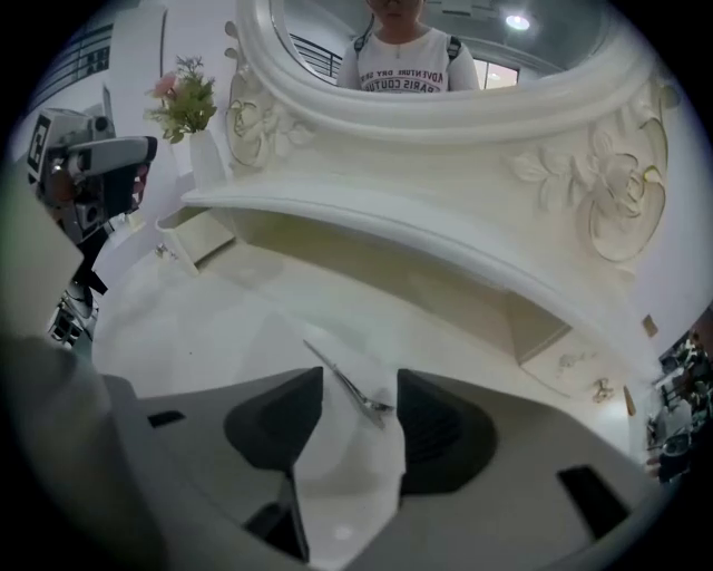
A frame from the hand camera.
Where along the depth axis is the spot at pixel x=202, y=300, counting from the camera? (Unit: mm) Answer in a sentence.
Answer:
The range from the camera to the spot at pixel x=202, y=300 is 158 mm.
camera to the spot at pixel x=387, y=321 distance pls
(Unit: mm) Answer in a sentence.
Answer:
Along the camera's viewing axis, the spot at pixel x=387, y=321 is 152 mm out.
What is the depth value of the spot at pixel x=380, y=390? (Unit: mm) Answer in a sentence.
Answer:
The distance from the camera to the spot at pixel x=380, y=390 is 111 mm.
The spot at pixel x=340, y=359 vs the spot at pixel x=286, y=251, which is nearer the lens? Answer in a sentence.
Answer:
Looking at the spot at pixel x=340, y=359 and the spot at pixel x=286, y=251, the camera sits closer to the spot at pixel x=340, y=359.
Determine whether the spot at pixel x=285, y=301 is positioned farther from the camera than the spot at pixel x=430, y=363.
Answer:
Yes.
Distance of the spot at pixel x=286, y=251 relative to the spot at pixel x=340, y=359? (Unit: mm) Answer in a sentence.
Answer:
Taking depth into account, the spot at pixel x=340, y=359 and the spot at pixel x=286, y=251 are 167 mm apart.
